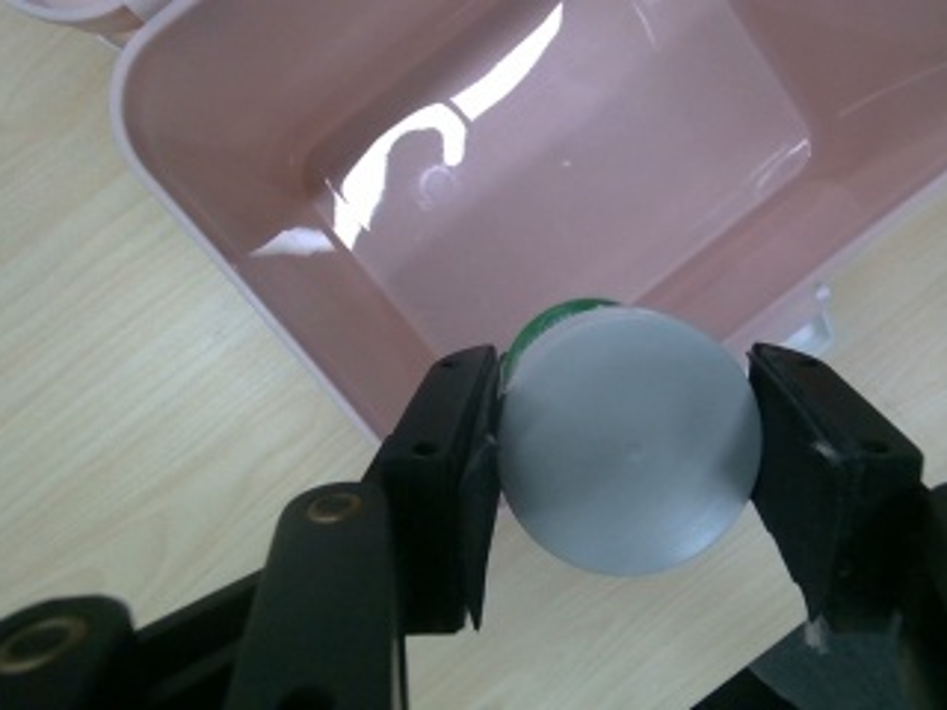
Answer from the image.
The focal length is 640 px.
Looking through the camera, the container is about 3.7 inches away.
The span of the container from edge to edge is 1.5 inches.
